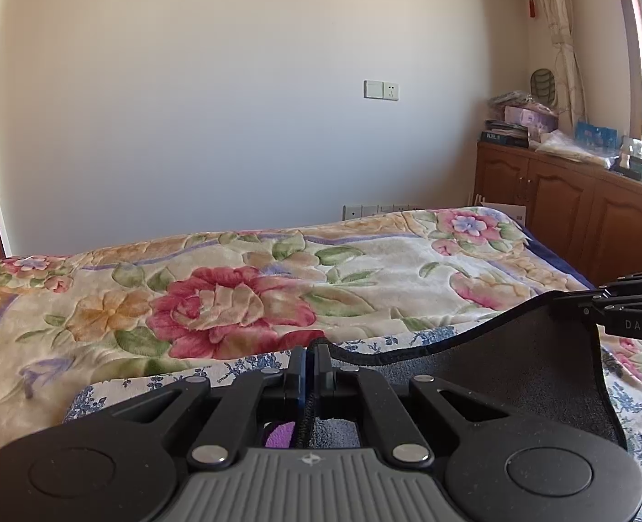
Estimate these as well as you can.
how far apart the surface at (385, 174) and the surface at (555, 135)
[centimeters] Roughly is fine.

87 centimeters

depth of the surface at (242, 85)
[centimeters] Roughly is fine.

129 centimeters

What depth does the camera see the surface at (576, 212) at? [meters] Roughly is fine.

1.08 meters

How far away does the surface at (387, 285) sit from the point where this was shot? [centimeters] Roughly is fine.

59 centimeters

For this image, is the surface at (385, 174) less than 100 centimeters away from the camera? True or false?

false

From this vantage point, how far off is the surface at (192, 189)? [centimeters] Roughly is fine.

141 centimeters

